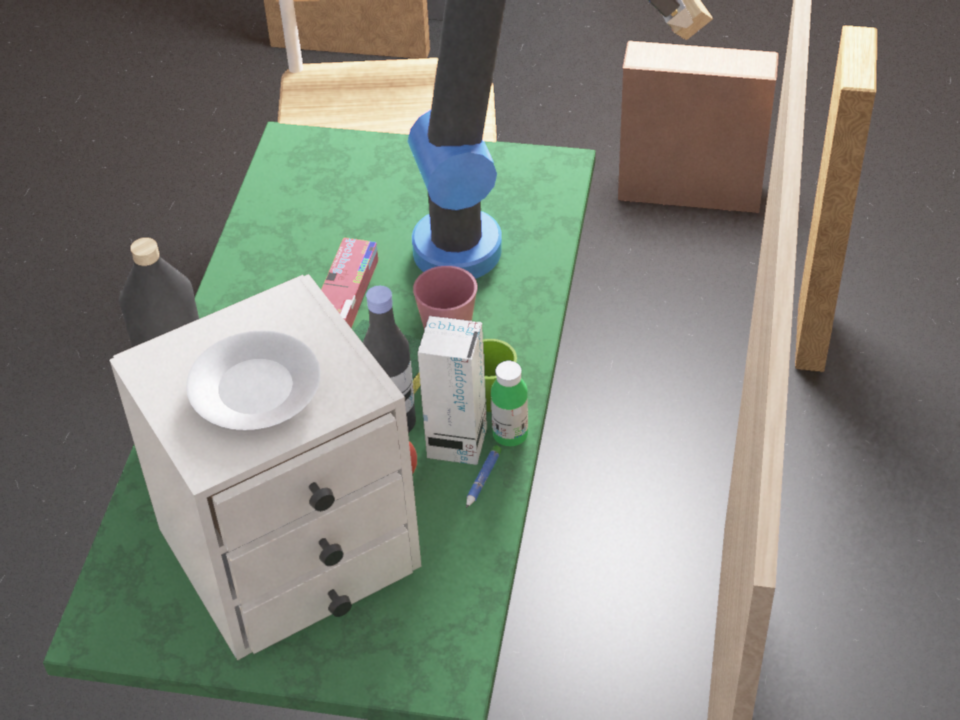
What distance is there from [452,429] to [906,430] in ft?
5.045

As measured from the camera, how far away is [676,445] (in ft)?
10.588

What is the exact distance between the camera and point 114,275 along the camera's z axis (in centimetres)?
361.8

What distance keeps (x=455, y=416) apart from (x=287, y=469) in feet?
1.169

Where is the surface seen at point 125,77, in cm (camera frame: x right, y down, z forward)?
(-91.2, -72.6, 412.0)

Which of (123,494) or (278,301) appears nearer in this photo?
(278,301)

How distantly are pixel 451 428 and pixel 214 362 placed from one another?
0.368m

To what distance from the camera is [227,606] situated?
69.57 inches

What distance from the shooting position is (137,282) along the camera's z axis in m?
1.881

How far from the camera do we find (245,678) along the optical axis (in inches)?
71.88

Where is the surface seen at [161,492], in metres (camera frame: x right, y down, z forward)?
(-0.362, 0.151, 1.823)

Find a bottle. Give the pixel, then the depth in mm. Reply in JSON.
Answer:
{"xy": [509, 405], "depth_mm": 1989}

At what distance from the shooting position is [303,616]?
1837mm

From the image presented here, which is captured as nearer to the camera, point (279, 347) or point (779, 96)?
point (279, 347)

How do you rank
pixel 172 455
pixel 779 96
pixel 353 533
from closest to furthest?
pixel 172 455 → pixel 353 533 → pixel 779 96

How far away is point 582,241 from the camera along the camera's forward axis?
3645 millimetres

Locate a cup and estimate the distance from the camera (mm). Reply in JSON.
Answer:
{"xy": [445, 294], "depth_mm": 2175}

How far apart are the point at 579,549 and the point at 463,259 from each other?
3.246 ft

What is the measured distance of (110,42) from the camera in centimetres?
422.6
